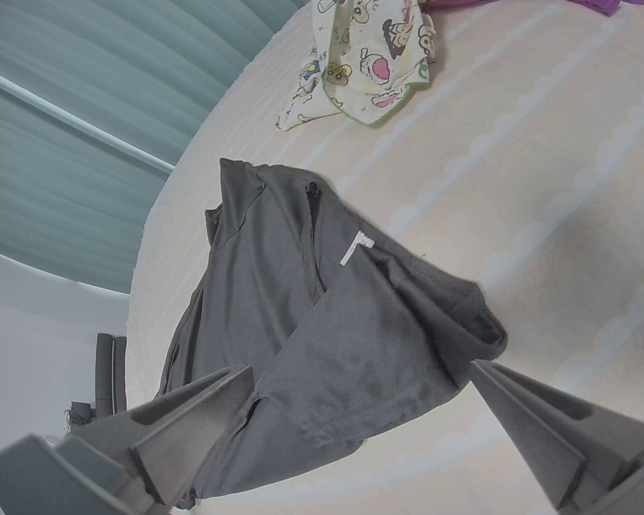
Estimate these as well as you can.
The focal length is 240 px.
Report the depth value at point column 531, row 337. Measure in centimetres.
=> approximately 10.1 centimeters
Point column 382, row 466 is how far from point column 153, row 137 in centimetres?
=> approximately 182.6 centimeters
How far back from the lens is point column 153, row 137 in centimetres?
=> approximately 125.3 centimeters
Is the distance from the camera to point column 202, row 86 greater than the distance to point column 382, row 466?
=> yes
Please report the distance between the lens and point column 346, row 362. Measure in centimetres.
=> approximately 17.3 centimeters
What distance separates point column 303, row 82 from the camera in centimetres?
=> approximately 30.9 centimeters
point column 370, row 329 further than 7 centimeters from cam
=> yes
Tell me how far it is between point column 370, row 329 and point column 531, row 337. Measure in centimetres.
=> approximately 10.6 centimeters
